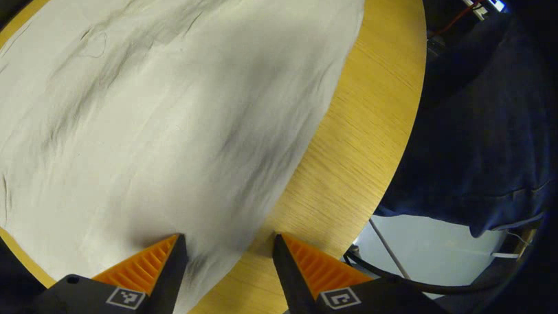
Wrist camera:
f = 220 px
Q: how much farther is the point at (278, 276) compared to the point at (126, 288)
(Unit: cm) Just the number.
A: 5.1
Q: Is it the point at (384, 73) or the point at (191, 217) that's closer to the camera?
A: point at (191, 217)
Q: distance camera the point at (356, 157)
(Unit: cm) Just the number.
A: 12.1
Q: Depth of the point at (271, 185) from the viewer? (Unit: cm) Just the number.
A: 11.3
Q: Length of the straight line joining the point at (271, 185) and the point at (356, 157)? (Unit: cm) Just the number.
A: 5.2
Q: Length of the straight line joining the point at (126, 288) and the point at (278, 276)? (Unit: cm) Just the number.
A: 7.7
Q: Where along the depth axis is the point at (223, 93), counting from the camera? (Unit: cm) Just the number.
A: 11.1
